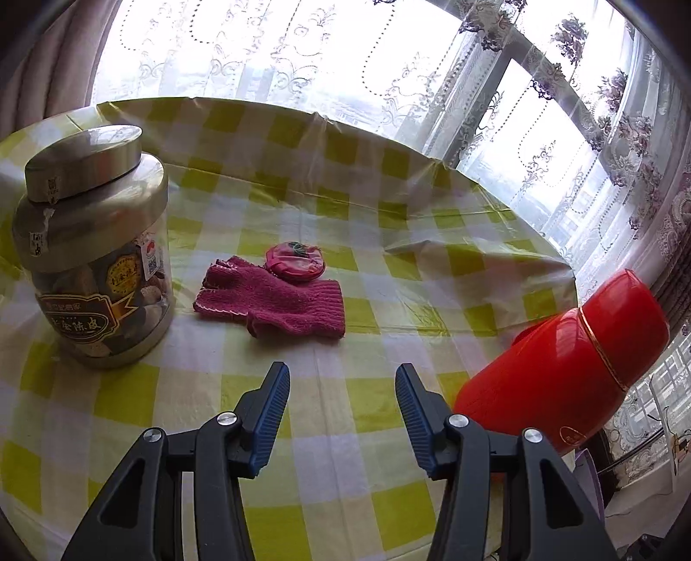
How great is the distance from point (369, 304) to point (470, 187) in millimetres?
398

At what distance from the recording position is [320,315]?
0.868 ft

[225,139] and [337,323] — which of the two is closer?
[337,323]

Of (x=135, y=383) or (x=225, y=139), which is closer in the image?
(x=135, y=383)

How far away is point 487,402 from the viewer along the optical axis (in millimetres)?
203

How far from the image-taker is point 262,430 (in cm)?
7.9

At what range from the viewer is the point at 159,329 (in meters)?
0.190

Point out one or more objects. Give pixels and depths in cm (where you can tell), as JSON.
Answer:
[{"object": "red flask", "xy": [575, 367]}, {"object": "green-and-white checked tablecloth", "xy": [346, 423], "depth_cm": 21.0}, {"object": "small round pink pouch", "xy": [294, 261], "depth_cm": 30.5}, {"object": "magenta knitted fingerless glove", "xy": [277, 302], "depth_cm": 26.6}, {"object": "tall metal-lidded jar", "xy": [93, 259]}]

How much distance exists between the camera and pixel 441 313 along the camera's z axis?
373 millimetres

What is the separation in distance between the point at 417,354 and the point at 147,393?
280mm

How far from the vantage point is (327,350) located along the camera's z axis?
259 mm

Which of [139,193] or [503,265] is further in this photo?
[503,265]

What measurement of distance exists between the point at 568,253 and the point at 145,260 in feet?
3.466

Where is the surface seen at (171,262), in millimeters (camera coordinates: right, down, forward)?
(-198, -42, 265)

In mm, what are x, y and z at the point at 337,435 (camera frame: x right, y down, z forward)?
(-2, 114, 200)

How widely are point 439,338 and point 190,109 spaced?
1.712 ft

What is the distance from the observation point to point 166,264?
0.189 metres

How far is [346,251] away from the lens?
1.311ft
